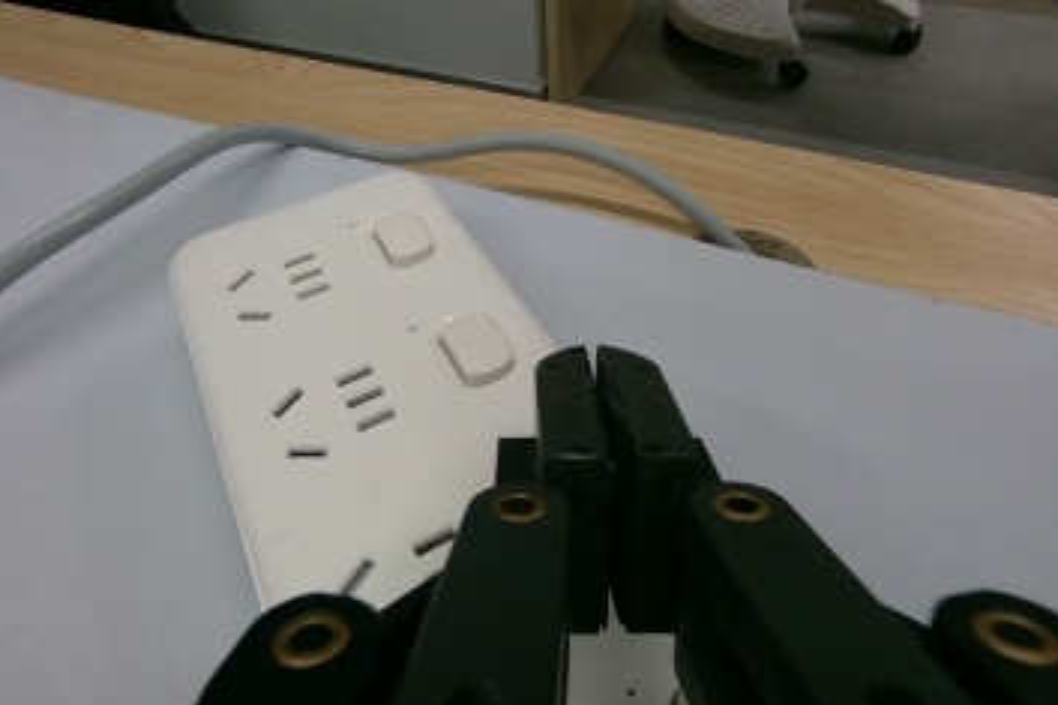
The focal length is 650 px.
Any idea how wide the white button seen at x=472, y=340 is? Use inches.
0.5 in or so.
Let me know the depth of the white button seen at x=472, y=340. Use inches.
Depth: 5.4 in.
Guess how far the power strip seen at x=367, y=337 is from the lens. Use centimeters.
Roughly 14.2 cm.
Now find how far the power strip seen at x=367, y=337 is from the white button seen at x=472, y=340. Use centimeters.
About 2.4 cm, straight-line.
